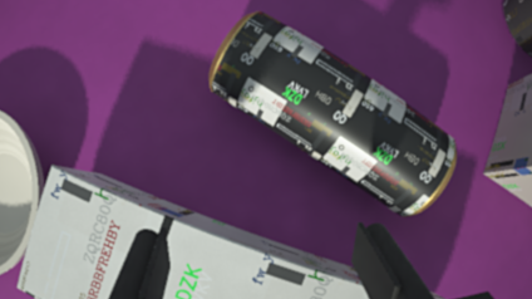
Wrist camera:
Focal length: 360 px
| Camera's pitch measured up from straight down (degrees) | 8 |
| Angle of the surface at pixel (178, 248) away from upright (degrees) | 90 |
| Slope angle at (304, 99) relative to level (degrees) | 24 |
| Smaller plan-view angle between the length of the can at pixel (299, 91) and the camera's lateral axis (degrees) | 33 |
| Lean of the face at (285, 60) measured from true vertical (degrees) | 90 |
